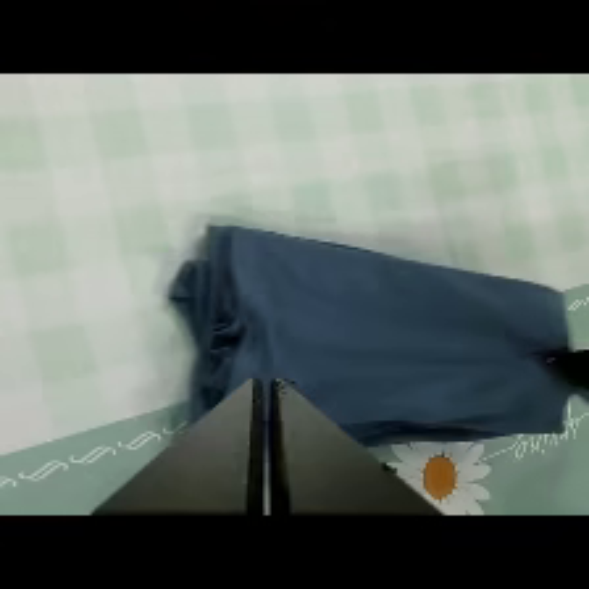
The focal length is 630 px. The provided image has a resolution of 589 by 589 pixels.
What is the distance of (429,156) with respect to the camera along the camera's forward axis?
612mm

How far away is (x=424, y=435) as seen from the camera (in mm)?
554

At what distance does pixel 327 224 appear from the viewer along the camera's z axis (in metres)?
0.555

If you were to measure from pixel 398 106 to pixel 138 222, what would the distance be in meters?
0.281

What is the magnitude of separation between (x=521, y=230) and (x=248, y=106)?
0.315m

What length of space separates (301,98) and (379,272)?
169mm

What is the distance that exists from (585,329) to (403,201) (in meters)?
0.259

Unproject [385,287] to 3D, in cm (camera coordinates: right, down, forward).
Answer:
(9.5, -1.4, 54.3)

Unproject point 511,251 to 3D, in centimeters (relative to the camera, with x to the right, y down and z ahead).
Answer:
(24.1, -5.5, 64.3)

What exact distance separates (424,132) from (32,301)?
0.393 meters

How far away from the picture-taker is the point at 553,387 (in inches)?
23.92

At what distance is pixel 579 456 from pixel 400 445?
8.83 inches

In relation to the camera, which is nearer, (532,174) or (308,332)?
(308,332)

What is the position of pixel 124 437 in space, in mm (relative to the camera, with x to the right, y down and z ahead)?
(-109, 97, 460)

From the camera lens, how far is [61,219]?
46.1cm

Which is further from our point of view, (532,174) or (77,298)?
(532,174)

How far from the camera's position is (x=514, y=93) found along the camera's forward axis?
2.185 ft

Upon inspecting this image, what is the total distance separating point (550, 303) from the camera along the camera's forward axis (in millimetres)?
604

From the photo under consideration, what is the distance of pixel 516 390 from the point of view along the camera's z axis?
59.1 cm

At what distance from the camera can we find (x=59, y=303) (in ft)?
1.485
